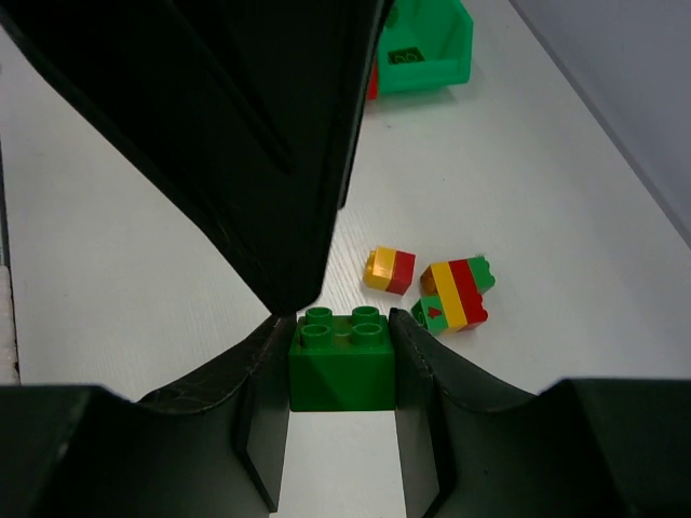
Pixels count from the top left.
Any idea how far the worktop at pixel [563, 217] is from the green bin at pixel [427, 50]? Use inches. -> Looks like 11 inches.
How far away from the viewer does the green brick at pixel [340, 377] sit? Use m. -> Looks like 0.12 metres.
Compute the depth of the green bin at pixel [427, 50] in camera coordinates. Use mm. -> It's 560 millimetres away.
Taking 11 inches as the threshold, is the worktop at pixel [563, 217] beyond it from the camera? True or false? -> True
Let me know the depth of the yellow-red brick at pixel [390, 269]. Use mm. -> Roughly 397 millimetres.
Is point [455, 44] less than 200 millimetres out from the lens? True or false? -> False
